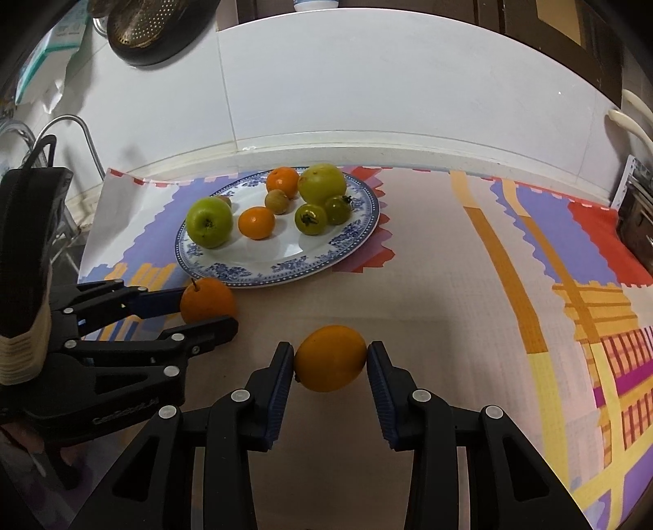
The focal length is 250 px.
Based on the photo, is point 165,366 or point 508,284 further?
point 508,284

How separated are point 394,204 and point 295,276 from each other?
5.98 inches

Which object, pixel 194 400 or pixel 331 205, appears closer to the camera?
pixel 194 400

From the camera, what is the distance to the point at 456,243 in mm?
218

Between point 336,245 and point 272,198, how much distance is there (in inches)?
3.81

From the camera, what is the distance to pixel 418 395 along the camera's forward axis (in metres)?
0.073

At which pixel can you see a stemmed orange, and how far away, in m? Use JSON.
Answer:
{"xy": [205, 304], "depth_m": 0.146}

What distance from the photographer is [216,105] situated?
0.891 ft

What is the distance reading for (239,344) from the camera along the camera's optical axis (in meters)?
0.159

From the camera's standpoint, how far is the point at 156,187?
339 mm

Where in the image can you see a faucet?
(89, 138)

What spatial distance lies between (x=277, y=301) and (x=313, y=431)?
3.81 inches

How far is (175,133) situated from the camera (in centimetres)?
30.0

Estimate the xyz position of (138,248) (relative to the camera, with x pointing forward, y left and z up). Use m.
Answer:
(0.253, 0.247, 0.041)

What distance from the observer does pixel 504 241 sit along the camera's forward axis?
0.715 feet

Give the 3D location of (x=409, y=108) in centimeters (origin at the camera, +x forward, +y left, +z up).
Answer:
(26.0, -10.3, 22.5)

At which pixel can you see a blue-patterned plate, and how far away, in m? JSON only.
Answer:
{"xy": [260, 273], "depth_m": 0.189}

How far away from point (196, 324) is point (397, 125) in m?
0.325

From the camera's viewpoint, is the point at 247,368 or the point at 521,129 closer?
the point at 247,368

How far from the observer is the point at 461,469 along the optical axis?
0.090m
